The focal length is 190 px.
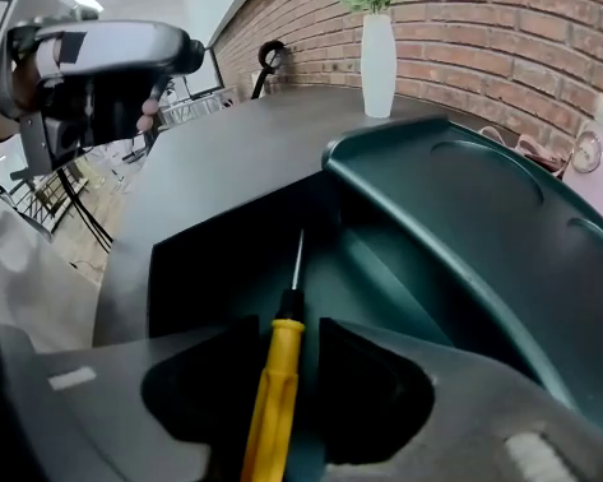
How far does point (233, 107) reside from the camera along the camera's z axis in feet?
2.217

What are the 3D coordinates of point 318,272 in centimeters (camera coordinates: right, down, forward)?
(1.2, 2.3, 14.4)

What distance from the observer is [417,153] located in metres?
0.113

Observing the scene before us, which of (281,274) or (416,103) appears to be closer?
(281,274)

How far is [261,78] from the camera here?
77.9cm

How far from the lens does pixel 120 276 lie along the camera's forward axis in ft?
0.524

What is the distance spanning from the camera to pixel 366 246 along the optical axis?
5.91 inches

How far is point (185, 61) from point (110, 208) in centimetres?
301.1

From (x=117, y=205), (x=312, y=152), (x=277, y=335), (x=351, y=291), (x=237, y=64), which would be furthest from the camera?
(x=117, y=205)

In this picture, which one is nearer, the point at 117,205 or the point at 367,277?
the point at 367,277

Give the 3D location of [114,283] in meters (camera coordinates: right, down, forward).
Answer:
(-0.200, 0.050, 0.154)

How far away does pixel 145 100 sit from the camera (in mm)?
102

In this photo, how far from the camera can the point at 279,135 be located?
0.343 m

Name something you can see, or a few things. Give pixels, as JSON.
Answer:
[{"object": "screwdriver", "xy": [269, 409]}]

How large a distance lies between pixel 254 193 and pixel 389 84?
0.352 meters

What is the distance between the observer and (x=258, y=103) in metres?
0.635

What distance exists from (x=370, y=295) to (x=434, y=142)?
12.4 centimetres

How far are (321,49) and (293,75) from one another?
31.6 centimetres
